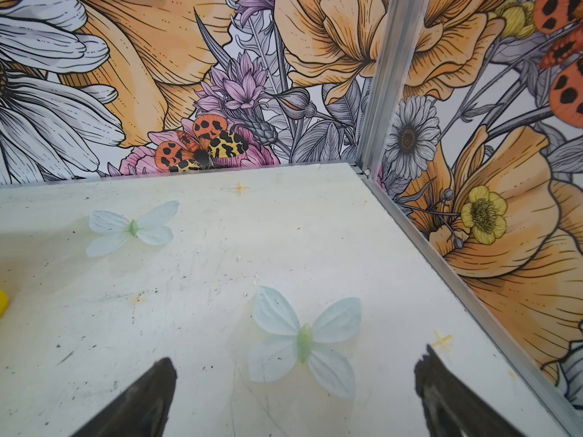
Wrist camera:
### Which is closer to the camera if you compare the spot at pixel 128,95 and the spot at pixel 238,378?
The spot at pixel 238,378.

### Say whether the spot at pixel 225,216 sits closer to the lens than the spot at pixel 290,417 does.
No.

### In three-dimensional space, how far apart are the spot at pixel 128,95 and the spot at pixel 290,417? Roughly is fine.
422 millimetres.

### Give the depth of the spot at pixel 356,197 relative to the camera. Roughly is fine.
364 millimetres.

### Is the spot at pixel 460,194 farther from the camera than the spot at pixel 392,281?
Yes.

### How far are the spot at pixel 460,194 and the spot at pixel 392,281 from each other? Roughly is fine.
160 millimetres.

### Estimate how far the spot at pixel 225,216 lies from the spot at pixel 356,197 in the physical scene. Roughly is fine.
190 millimetres.

